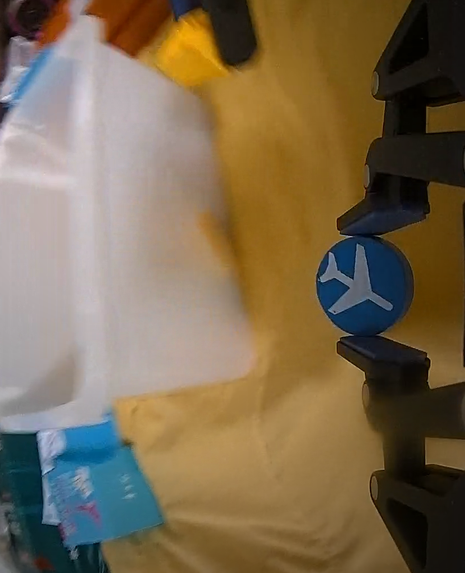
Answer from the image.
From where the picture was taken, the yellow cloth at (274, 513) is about 26.2cm away.
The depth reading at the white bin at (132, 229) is 23.7cm.
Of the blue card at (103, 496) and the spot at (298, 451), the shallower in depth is the spot at (298, 451).
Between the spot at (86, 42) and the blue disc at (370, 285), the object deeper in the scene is the spot at (86, 42).
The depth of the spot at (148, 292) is 23.5cm.
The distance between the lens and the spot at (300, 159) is 27.9cm.
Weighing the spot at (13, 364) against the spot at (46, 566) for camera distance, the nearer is the spot at (13, 364).
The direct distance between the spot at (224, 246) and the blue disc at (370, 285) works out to 18.1cm.
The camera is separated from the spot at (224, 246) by 30.4cm.
